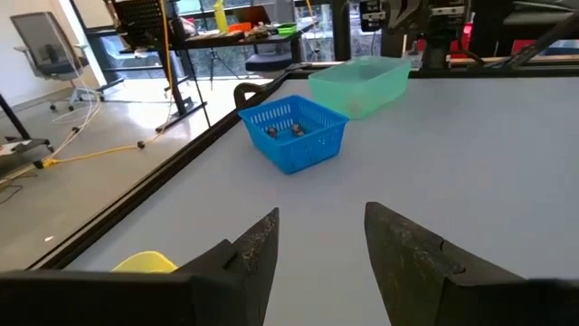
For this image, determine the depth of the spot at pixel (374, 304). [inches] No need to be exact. 9 inches
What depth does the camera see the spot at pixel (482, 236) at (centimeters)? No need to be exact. 28 centimeters
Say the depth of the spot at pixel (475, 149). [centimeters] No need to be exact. 40 centimeters
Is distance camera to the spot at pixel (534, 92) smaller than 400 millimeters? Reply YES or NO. NO
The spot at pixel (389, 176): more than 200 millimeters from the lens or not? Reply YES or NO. YES
